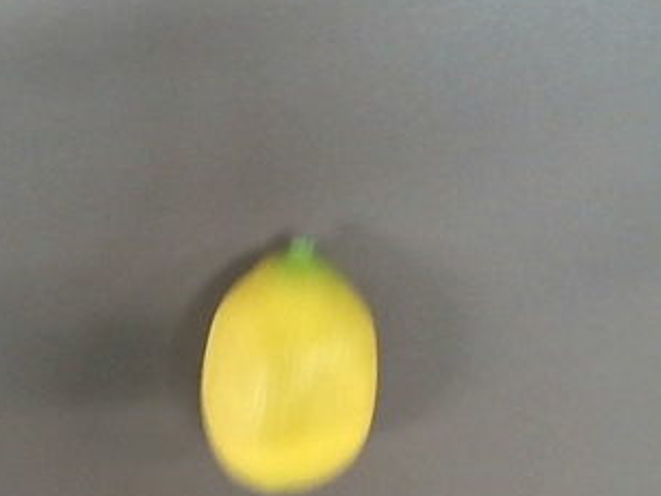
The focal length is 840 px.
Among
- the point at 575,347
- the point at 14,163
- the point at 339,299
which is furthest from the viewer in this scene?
the point at 575,347

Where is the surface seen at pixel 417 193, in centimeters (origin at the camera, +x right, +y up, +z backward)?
(3.0, 1.9, -31.5)

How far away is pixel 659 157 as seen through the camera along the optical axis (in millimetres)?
313

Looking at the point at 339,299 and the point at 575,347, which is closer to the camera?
the point at 339,299

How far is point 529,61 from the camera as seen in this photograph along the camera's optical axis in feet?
0.994

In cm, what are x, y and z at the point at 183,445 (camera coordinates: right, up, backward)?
(-6.2, -8.3, -34.6)

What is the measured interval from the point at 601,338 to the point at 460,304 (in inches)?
2.16

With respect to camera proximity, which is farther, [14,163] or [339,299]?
[14,163]

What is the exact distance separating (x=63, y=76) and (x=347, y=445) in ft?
0.541

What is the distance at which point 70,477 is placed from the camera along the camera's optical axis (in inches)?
13.79

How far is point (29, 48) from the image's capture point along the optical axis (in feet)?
0.973

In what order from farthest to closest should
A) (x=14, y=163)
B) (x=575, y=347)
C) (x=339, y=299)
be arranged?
(x=575, y=347)
(x=14, y=163)
(x=339, y=299)

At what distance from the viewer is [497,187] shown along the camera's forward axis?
1.034 ft

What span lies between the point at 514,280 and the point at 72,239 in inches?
6.61

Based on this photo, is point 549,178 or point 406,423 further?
point 406,423

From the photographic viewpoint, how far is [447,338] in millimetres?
333

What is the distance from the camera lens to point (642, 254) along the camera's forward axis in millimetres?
324

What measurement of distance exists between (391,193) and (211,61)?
7.9 cm

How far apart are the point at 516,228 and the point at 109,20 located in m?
0.163

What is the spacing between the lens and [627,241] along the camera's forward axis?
0.322 metres

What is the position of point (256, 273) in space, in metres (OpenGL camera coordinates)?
(-0.026, -0.009, -0.292)

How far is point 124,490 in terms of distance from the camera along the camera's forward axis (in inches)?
13.87

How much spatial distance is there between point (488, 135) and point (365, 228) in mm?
53
